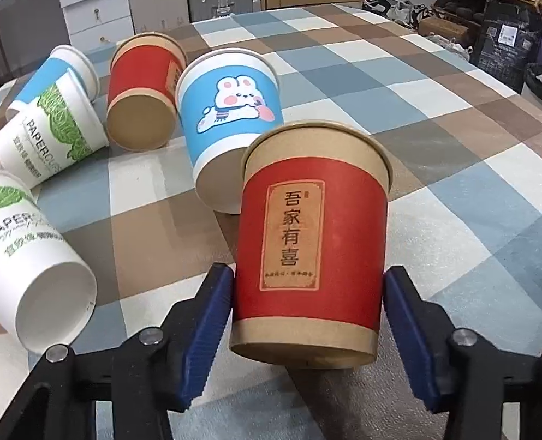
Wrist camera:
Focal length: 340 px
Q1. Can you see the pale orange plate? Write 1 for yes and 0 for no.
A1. 0

